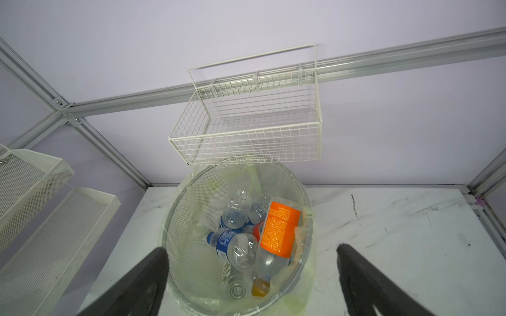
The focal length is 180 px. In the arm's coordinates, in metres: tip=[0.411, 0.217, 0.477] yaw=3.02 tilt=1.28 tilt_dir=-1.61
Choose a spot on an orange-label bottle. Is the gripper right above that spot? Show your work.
Orange-label bottle: pixel (282, 221)
Spot straight below the gripper: (291, 310)
Gap right in the picture ≈ 0.006 m (measured parallel to the ground, though from here the point appears left of the landing spot)
Gap up in the picture ≈ 0.107 m
Picture right, in the arm's axes = (cos(yaw), sin(yaw)) = (cos(3.02), sin(3.02)) = (-0.993, 0.121)
Picture up, in the arm's axes = (-sin(yaw), cos(yaw)) = (-0.121, -0.993)
Move = gap right · picture right + gap up · picture up = 0.006 · (-0.993, 0.121) + 0.107 · (-0.121, -0.993) = (-0.019, -0.106) m
New position = tip + move = (0.411, 0.217) + (-0.019, -0.106) = (0.392, 0.111) m
Distance to move = √((-0.019)² + (-0.106)²) = 0.108 m
Lined up (within 0.02 m)? 0.108 ≥ 0.02, so no
